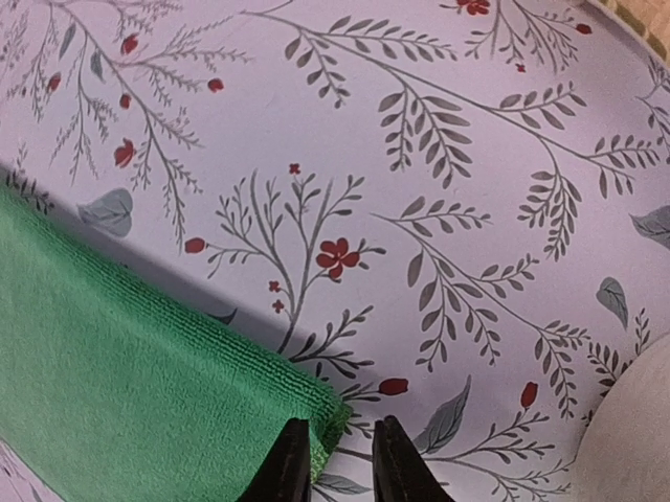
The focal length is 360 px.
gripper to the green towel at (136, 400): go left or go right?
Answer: The side of the gripper that the green towel at (136, 400) is on is the left.
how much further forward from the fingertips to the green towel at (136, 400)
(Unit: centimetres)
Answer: Ignoring sideways offset, the green towel at (136, 400) is ahead of the fingertips along the gripper's axis by 1.6 cm.
